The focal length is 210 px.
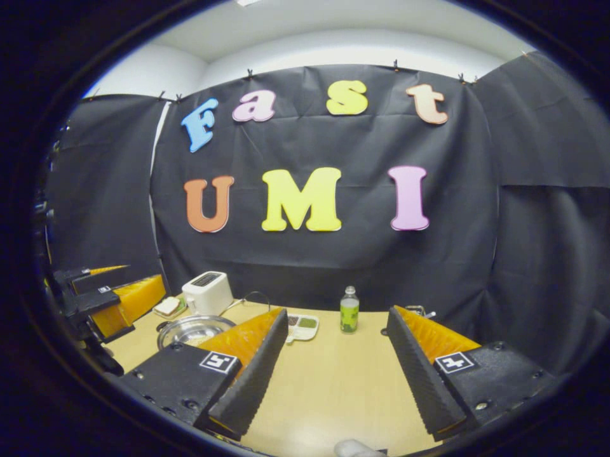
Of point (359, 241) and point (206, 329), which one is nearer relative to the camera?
point (206, 329)

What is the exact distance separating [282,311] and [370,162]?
80.8 cm

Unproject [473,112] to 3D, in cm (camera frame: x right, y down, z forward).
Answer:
(80.0, -68.5, 58.6)

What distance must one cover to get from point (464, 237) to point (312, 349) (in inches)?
31.41

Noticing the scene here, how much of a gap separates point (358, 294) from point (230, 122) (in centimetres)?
116.3

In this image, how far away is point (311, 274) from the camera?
887 millimetres

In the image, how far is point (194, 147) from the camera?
3.005 feet

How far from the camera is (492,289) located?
1.967 ft

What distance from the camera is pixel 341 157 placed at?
32.39 inches

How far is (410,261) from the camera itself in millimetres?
776

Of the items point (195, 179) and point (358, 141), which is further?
point (195, 179)

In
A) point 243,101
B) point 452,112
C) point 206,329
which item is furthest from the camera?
point 243,101

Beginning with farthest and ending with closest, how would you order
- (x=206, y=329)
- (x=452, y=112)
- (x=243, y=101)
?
(x=243, y=101), (x=452, y=112), (x=206, y=329)

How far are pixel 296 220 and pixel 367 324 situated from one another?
56.9 centimetres

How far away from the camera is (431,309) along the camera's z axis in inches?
30.04

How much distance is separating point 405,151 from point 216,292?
103.8cm

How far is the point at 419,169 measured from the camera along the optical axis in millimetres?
721

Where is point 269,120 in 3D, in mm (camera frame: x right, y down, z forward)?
(-196, -605, 874)

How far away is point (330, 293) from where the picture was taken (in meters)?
0.883

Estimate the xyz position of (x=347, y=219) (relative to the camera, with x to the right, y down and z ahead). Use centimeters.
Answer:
(17.8, -4.4, 83.5)

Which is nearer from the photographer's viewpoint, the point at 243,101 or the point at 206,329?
the point at 206,329

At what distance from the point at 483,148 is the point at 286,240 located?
3.510ft

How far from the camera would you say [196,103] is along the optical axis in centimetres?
91.3
